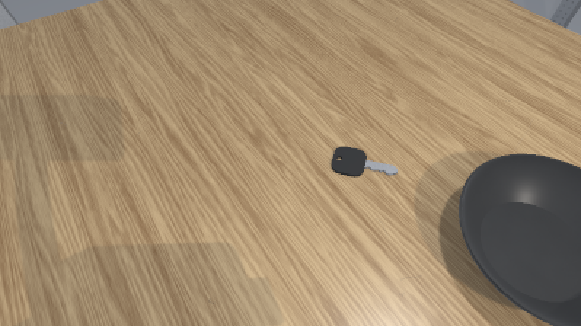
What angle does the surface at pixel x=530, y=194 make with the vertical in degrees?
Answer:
49
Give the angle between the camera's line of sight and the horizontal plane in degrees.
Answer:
53
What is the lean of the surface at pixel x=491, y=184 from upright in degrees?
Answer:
42
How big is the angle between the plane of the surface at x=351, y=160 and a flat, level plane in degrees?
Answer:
0
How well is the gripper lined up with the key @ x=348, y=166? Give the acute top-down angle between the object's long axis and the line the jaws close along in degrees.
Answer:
16
